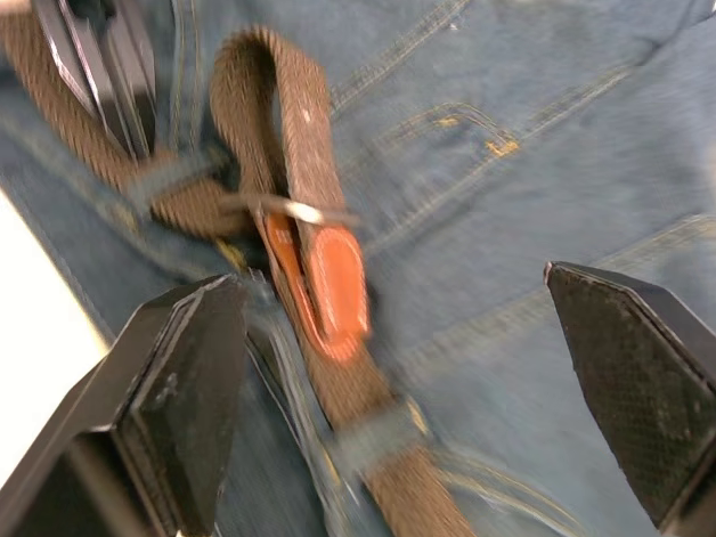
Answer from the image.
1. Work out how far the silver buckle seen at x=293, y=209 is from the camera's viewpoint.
Approx. 5.6 inches
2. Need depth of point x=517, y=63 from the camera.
Approx. 10.8 inches
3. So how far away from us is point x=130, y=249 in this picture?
Approx. 7.5 inches
